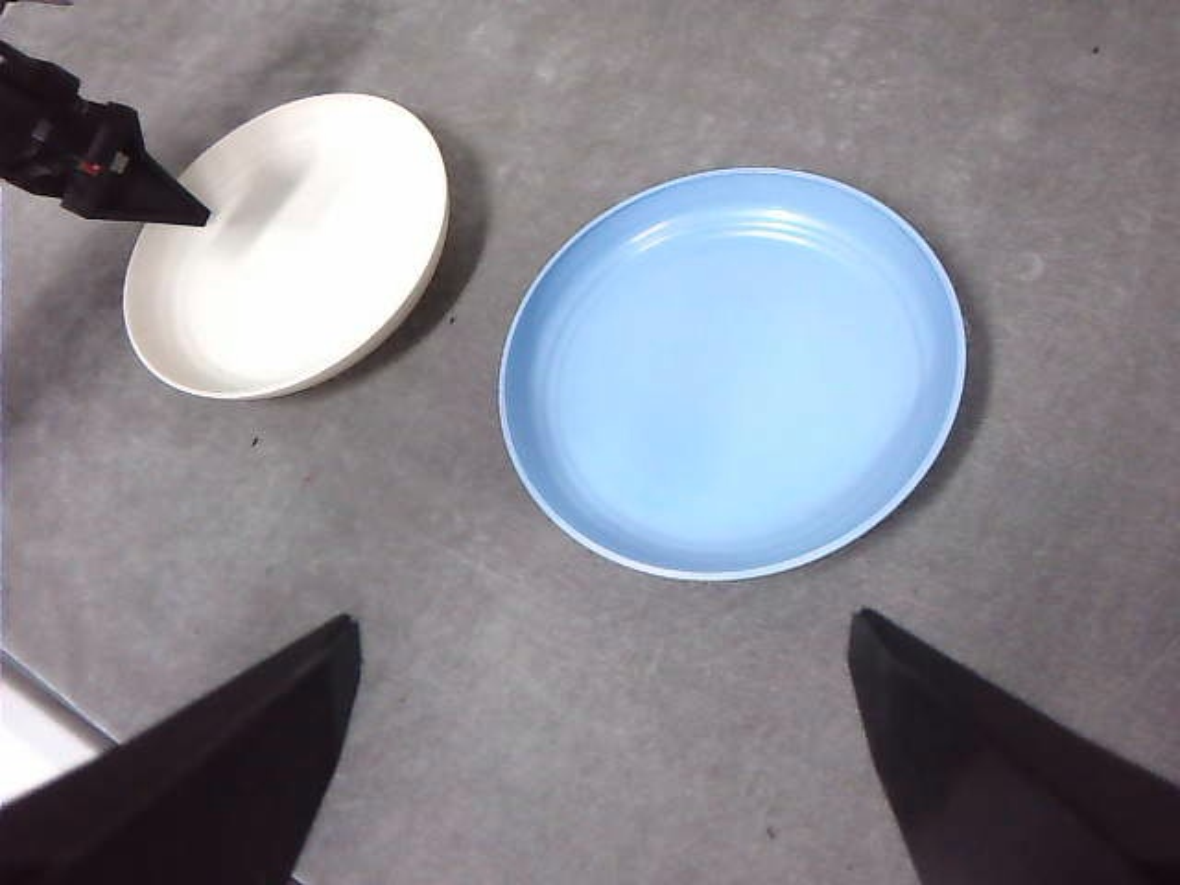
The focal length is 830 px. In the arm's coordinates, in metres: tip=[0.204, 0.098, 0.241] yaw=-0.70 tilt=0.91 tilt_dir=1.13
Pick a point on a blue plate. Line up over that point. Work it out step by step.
Blue plate: at (732, 371)
Going straight down, the gripper lands at: (785, 792)
Gap right in the image: about -0.004 m
Gap up in the image: about 0.176 m
Image right, in the arm's axes = (cos(yaw), sin(yaw)) = (cos(-0.70), sin(-0.70)) = (0.765, -0.644)
Image up, in the arm's axes = (-sin(yaw), cos(yaw)) = (0.644, 0.765)
Move = gap right * image right + gap up * image up = -0.004 * (0.765, -0.644) + 0.176 * (0.644, 0.765) = (0.110, 0.137) m
New position = tip + move = (0.204, 0.098) + (0.110, 0.137) = (0.314, 0.235) m
Length of the move = sqrt(0.110^2 + 0.137^2) = 0.176 m
Already lined up (within 0.02 m)? 0.176 >= 0.02, so no
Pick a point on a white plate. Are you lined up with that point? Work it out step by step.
White plate: at (288, 238)
Going straight down, the gripper lands at: (785, 792)
Gap right in the image: about -0.254 m
Gap up in the image: about 0.304 m
Image right, in the arm's axes = (cos(yaw), sin(yaw)) = (cos(-0.70), sin(-0.70)) = (0.765, -0.644)
Image up, in the arm's axes = (-sin(yaw), cos(yaw)) = (0.644, 0.765)
Move = gap right * image right + gap up * image up = -0.254 * (0.765, -0.644) + 0.304 * (0.644, 0.765) = (0.001, 0.396) m
New position = tip + move = (0.204, 0.098) + (0.001, 0.396) = (0.205, 0.494) m
Length of the move = sqrt(0.001^2 + 0.396^2) = 0.396 m
Lined up (within 0.02 m)? 0.396 >= 0.02, so no
